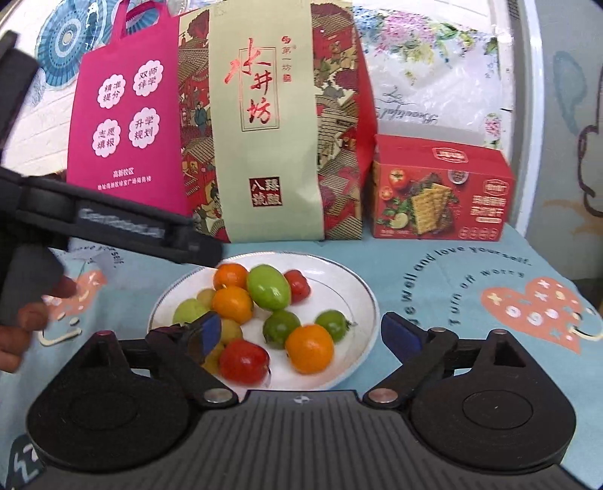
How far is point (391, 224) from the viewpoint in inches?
15.35

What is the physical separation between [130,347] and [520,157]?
70.9 centimetres

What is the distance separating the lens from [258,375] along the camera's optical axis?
0.18m

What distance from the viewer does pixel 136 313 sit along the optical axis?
0.26 m

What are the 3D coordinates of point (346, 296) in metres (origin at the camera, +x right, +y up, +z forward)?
(0.042, -0.050, 0.271)

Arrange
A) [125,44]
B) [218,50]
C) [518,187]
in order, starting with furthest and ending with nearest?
[518,187] → [125,44] → [218,50]

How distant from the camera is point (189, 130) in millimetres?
343

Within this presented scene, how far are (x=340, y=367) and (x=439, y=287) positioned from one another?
17.4 centimetres

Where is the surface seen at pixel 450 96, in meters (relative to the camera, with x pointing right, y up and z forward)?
(0.288, 0.290, 0.437)

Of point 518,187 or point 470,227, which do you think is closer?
point 470,227

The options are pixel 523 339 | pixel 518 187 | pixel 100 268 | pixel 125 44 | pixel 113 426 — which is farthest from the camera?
pixel 518 187

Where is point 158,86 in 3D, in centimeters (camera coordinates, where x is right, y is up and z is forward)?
(-24.3, 26.8, 37.3)

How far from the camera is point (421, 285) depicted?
300 millimetres

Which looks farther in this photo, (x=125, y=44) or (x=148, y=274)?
(x=125, y=44)

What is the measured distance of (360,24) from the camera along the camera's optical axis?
39.5 centimetres

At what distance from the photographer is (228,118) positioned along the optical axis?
324 millimetres

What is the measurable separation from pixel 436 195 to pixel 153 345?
1.272 feet

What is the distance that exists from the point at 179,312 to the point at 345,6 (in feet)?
1.40

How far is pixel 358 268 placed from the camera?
0.34m

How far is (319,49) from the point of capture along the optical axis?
304 millimetres

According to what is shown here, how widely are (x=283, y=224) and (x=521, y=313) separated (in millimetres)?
323

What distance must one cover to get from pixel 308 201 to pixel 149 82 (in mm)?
353

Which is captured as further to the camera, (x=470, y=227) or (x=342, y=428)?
(x=470, y=227)
